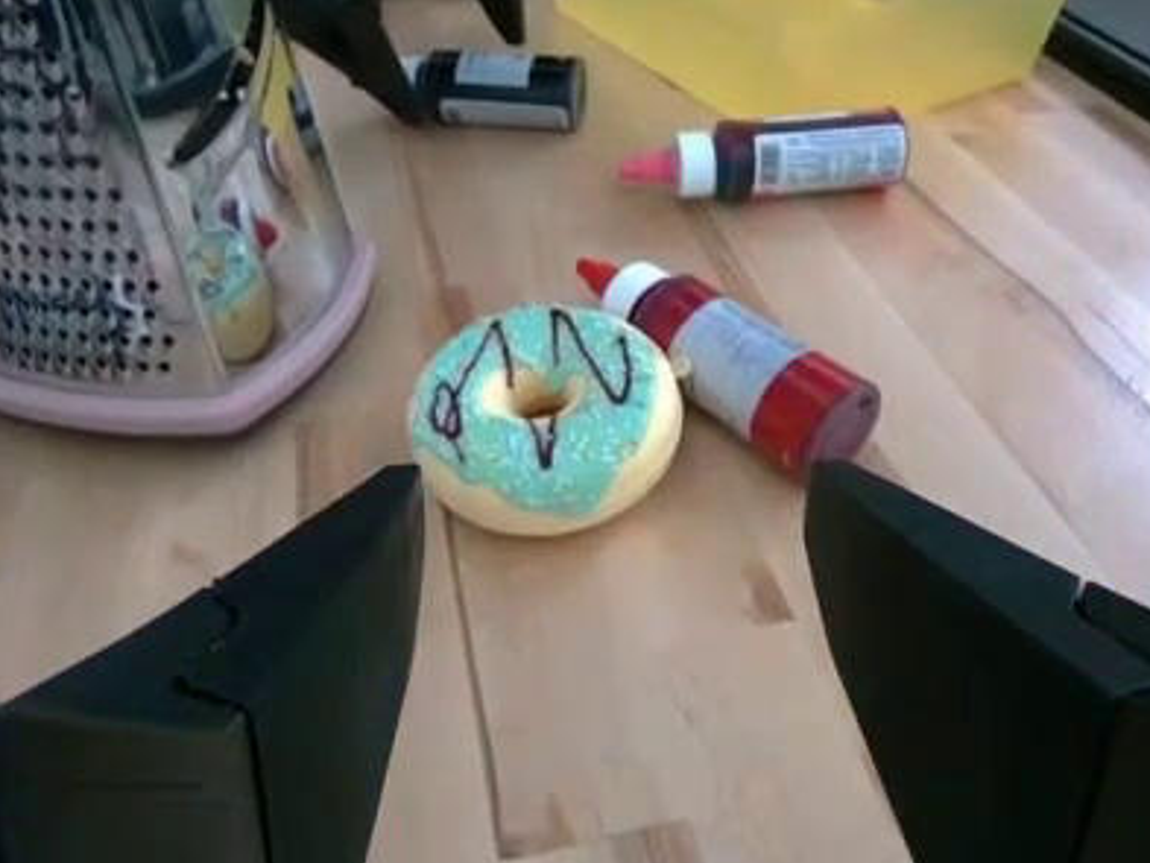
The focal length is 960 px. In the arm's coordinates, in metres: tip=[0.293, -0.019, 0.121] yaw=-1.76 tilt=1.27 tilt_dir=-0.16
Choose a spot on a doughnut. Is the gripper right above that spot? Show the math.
Doughnut: at (551, 419)
Spot straight below the gripper: below the picture
Error right in the picture ≈ -0.020 m
Error up in the picture ≈ 0.129 m
Picture right, in the arm's axes = (cos(yaw), sin(yaw)) = (cos(-1.76), sin(-1.76)) = (-0.188, -0.982)
Picture up, in the arm's axes = (-sin(yaw), cos(yaw)) = (0.982, -0.188)
Move = error right * picture right + error up * picture up = -0.020 * (-0.188, -0.982) + 0.129 * (0.982, -0.188) = (0.130, -0.005) m
Target = tip + move = (0.293, -0.019) + (0.130, -0.005) = (0.423, -0.024) m
Distance to move = sqrt(0.130^2 + (-0.005)^2) = 0.130 m
Lined up (within 0.02 m)? 0.130 >= 0.02, so no
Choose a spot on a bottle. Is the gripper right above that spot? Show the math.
Bottle: at (744, 372)
Spot straight below the gripper: below the picture
Error right in the picture ≈ 0.038 m
Error up in the picture ≈ 0.147 m
Picture right, in the arm's axes = (cos(yaw), sin(yaw)) = (cos(-1.76), sin(-1.76)) = (-0.188, -0.982)
Picture up, in the arm's axes = (-sin(yaw), cos(yaw)) = (0.982, -0.188)
Move = error right * picture right + error up * picture up = 0.038 * (-0.188, -0.982) + 0.147 * (0.982, -0.188) = (0.137, -0.065) m
Target = tip + move = (0.293, -0.019) + (0.137, -0.065) = (0.430, -0.084) m
Distance to move = sqrt(0.137^2 + (-0.065)^2) = 0.152 m
Lined up (within 0.02 m)? 0.152 >= 0.02, so no
